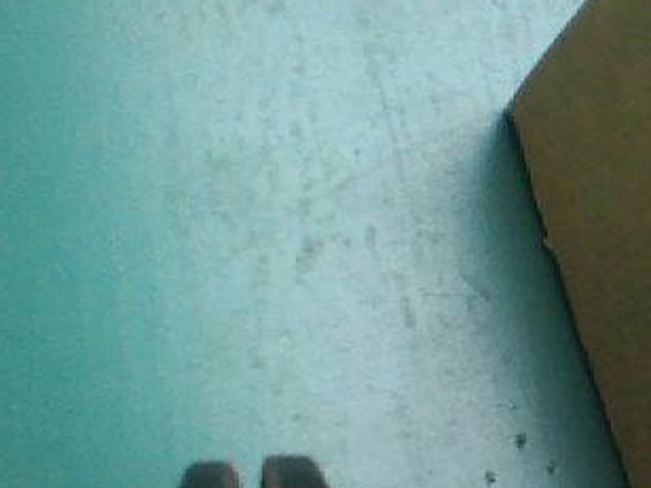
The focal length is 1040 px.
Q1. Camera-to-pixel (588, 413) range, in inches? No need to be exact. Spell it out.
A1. eleven inches

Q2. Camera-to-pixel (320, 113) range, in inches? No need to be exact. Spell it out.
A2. twelve inches

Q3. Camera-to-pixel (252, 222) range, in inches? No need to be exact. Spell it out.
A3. twelve inches

